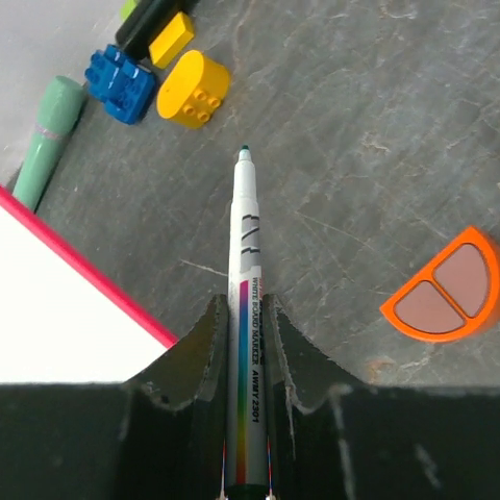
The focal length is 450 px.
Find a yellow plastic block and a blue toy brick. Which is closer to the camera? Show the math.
Yellow plastic block: at (194, 89), depth ≈ 36.7 cm
Blue toy brick: at (120, 80), depth ≈ 44.9 cm
Comparison: 36.7 < 44.9
Closer: yellow plastic block
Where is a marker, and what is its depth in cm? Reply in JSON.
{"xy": [246, 473], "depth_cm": 9.4}
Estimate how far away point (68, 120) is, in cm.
53.9
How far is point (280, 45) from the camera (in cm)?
35.1
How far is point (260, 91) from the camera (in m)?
0.360
